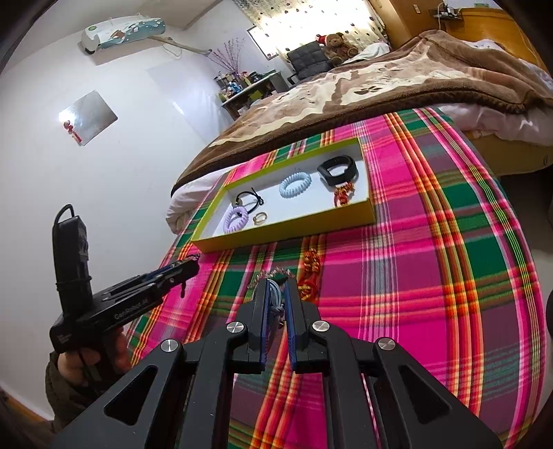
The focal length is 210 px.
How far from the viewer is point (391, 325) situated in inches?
5.26

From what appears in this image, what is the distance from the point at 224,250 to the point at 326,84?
4.074 ft

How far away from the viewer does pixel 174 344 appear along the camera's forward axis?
60mm

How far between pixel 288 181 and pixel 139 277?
0.867 ft

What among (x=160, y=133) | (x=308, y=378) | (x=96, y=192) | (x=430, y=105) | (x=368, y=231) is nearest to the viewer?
(x=308, y=378)

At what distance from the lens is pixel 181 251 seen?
1.309ft

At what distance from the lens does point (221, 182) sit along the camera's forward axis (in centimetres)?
55.1

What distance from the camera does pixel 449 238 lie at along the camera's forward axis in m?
0.14

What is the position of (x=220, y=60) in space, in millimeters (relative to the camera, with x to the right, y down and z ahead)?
(-712, -2258, 2052)

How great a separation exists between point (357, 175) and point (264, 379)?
0.27 metres

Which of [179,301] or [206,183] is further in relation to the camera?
[206,183]

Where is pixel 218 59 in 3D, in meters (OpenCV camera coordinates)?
(-0.735, -2.265, 2.046)

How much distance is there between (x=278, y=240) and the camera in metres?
0.27

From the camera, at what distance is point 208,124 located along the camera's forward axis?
2.03m

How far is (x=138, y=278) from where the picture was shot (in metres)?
0.21

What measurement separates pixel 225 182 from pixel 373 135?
0.37 m

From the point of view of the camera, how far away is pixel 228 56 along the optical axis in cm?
201.2

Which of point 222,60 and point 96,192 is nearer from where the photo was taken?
point 96,192

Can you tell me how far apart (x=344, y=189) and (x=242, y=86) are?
2722 millimetres

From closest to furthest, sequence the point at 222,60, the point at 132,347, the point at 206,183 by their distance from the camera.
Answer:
the point at 132,347
the point at 206,183
the point at 222,60

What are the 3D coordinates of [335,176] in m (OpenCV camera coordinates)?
(0.079, -0.073, 0.264)

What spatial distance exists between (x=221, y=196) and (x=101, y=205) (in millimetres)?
1256

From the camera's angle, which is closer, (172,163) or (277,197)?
(277,197)
